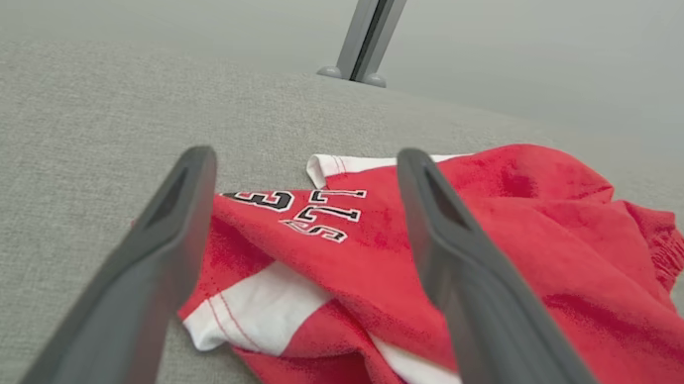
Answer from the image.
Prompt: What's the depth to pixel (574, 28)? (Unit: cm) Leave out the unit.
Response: 75.8

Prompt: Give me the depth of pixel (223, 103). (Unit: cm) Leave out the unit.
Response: 33.4

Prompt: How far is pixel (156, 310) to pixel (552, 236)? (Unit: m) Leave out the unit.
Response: 0.173

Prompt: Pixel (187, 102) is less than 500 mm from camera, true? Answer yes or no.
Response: yes

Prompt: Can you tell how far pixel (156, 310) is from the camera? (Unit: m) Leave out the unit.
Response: 0.073

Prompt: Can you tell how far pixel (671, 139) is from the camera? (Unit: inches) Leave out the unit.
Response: 37.7

